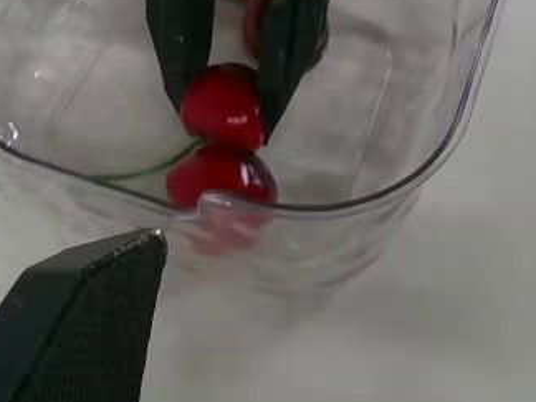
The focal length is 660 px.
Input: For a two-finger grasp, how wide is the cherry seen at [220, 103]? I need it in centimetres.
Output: My estimate is 2.6cm.
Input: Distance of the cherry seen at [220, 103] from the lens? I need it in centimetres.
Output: Estimated at 20.8cm.
